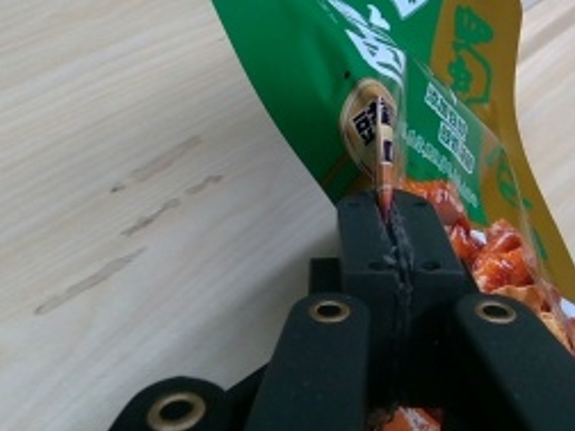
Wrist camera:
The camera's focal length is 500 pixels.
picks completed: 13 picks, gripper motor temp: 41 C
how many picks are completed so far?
13 picks have been completed so far.

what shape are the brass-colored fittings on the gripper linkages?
round

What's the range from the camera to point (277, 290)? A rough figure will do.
It's roughly 22 centimetres from the lens.

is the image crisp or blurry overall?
blurry

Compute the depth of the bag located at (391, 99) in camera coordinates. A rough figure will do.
Roughly 12 centimetres.

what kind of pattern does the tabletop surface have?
pale wood grain with darker streaks

